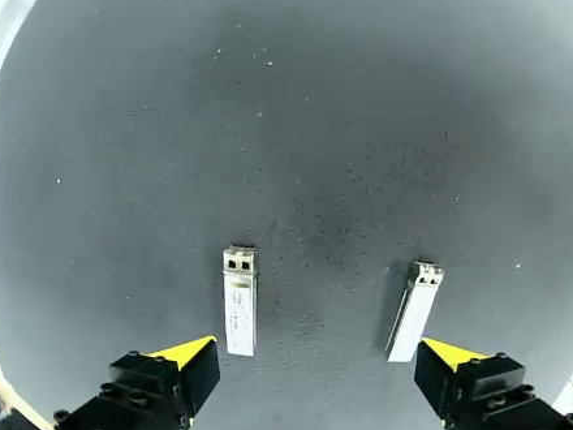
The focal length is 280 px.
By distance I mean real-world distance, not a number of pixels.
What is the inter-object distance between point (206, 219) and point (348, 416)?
14.8cm

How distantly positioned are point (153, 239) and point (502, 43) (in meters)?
0.24

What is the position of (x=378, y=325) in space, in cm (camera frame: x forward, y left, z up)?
(13.1, -4.8, -5.8)

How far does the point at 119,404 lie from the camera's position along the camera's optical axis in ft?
0.17

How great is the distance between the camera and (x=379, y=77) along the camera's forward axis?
0.12 meters

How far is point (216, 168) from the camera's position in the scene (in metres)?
0.13

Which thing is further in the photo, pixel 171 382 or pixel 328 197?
pixel 328 197

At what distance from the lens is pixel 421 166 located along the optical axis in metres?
0.12

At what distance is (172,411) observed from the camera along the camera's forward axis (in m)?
0.06

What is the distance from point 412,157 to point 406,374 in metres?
0.13

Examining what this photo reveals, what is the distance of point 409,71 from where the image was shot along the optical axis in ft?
0.38

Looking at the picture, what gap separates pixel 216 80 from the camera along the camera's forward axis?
0.401 feet

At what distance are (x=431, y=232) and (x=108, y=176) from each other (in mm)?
176

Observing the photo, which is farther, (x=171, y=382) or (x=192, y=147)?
(x=192, y=147)

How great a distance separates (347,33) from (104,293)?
200 mm

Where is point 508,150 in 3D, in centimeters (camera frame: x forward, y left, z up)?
(11.7, -12.5, 4.1)

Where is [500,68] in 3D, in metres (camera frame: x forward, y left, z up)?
(0.111, -0.125, 0.095)

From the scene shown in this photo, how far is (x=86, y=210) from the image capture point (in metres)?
0.13

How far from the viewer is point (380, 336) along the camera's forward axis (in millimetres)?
131

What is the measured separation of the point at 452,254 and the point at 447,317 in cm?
3.8
